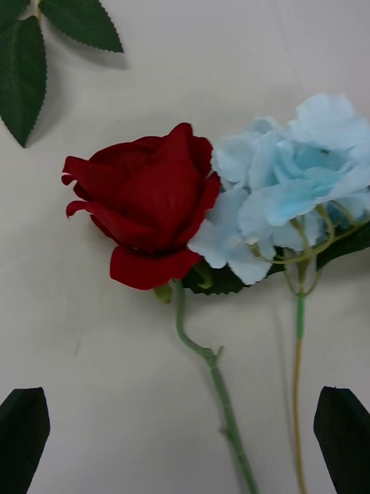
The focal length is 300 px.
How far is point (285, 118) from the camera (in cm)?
23.5
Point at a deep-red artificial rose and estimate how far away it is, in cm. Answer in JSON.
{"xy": [147, 209], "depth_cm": 14.2}
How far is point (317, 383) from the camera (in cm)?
22.6
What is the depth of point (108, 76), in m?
0.204
